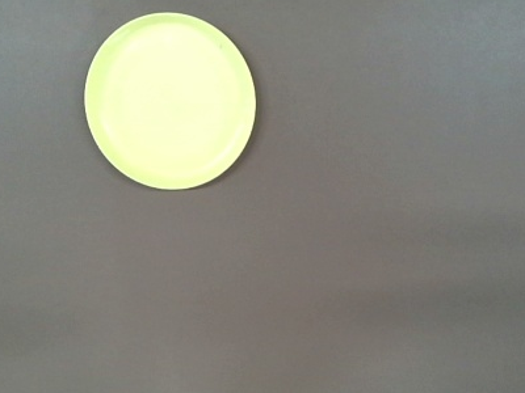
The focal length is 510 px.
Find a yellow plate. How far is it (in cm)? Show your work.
Pixel: (169, 96)
Edge pixels: (107, 38), (232, 163)
Size in the image = sqrt((232 - 107)^2 + (163 - 38)^2) = 177 px
Physical size: about 18.5 cm
Depth = focal length * physical size / size in the image = 510 * 18.5 / 177 = 53.3 cm
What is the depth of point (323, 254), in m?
0.612
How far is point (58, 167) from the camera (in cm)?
58.6
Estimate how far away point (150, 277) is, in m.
0.623
